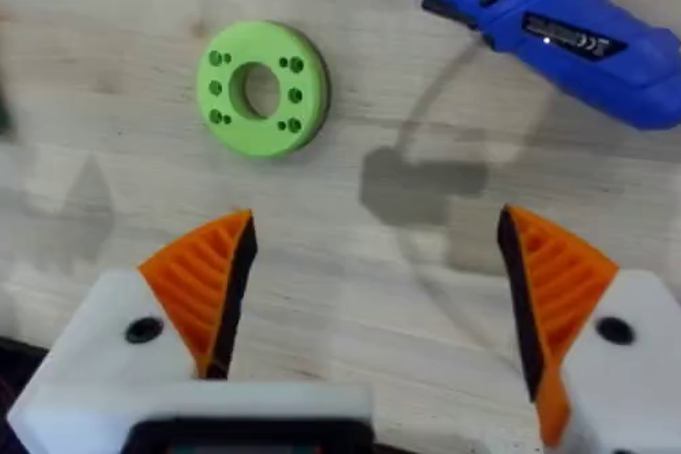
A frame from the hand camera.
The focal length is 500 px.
For a two-finger grasp, how wide is the green disc @ 254,44?
=> about 91 millimeters
Can you tell how far the green disc @ 254,44 is from the camera?
=> about 325 millimeters
what's the real distance the blue screwdriver @ 610,57 to the green disc @ 254,44
=> about 211 millimeters
